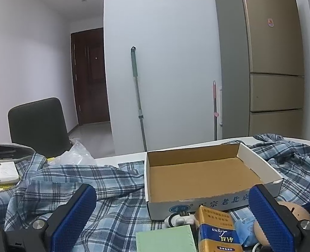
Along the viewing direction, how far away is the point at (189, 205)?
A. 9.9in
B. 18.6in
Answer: A.
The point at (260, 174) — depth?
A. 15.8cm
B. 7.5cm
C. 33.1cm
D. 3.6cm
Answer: C.
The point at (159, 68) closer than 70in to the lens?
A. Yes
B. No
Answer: A.
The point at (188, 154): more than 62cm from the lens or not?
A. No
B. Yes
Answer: A.
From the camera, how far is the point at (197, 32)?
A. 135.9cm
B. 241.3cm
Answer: A.
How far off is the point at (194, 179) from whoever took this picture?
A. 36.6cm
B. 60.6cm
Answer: A.
